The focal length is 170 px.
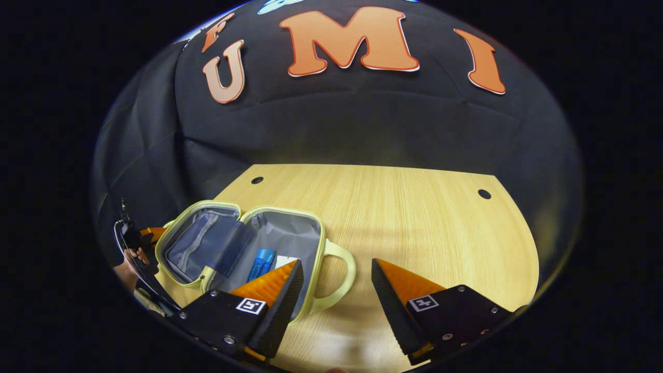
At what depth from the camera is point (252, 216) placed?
0.359m

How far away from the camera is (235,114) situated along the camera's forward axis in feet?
1.607

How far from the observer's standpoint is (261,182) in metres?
0.595

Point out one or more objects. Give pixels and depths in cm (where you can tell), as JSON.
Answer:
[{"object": "blue tube", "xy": [260, 263], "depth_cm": 28.3}, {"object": "wooden table", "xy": [414, 217], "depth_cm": 38.1}, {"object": "suitcase", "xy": [243, 248], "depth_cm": 31.2}, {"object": "dark mesh pocket", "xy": [207, 243]}]

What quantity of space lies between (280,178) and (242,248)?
1.134 ft

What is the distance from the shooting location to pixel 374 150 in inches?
20.44

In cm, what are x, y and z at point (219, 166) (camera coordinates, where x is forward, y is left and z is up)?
(69.8, 58.5, 14.1)

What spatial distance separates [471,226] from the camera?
317 millimetres

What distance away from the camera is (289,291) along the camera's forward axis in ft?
0.309

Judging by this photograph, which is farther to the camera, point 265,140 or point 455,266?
point 265,140

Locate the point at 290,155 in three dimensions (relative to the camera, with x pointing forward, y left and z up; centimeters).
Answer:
(61.2, 17.0, 15.5)

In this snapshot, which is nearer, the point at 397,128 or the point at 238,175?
the point at 397,128

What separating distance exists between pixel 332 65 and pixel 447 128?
37.9 centimetres

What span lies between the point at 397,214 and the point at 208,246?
0.465m

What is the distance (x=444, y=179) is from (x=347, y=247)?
16.51 inches

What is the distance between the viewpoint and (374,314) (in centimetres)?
20.7

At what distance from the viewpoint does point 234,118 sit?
0.505 m

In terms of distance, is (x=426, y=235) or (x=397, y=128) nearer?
(x=426, y=235)
